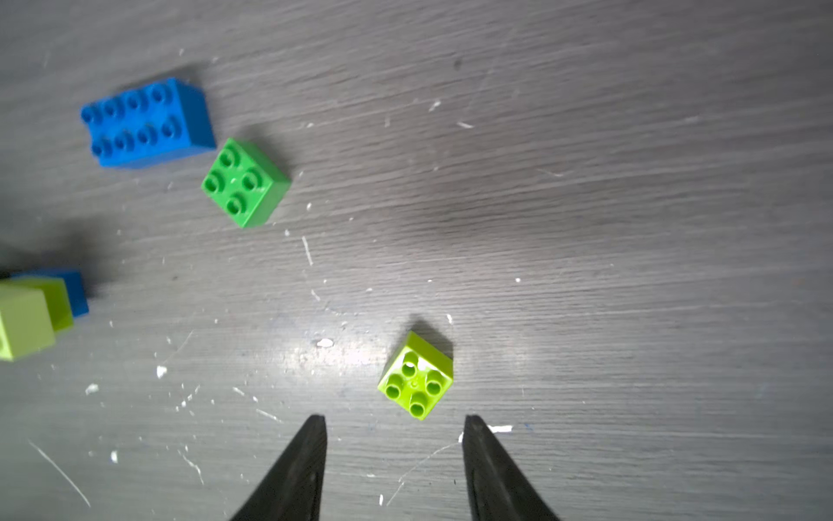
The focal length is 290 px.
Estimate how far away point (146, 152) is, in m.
0.163
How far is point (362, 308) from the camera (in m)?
0.179
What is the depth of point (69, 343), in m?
0.235
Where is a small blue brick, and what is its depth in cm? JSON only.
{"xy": [149, 125], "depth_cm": 16.0}
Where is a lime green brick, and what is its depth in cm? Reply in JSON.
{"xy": [244, 183], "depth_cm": 15.3}
